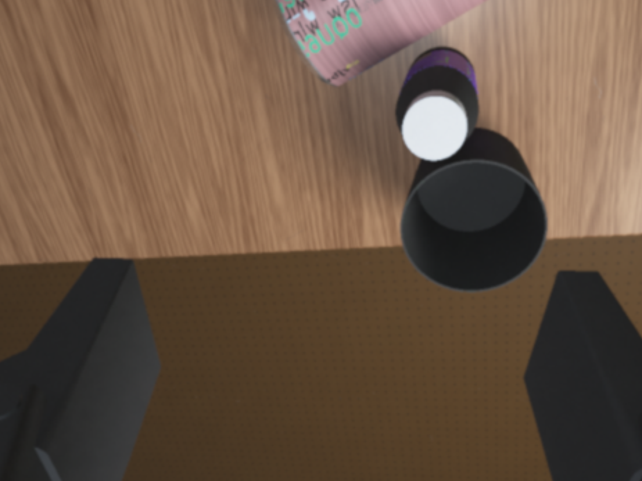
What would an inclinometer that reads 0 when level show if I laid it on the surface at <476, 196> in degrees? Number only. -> 0
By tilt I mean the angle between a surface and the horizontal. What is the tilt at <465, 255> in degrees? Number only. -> 87
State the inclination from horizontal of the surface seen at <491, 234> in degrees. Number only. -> 86
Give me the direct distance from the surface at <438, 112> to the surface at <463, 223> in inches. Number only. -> 5.7
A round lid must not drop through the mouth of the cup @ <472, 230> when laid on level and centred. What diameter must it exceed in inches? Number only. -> 3.1
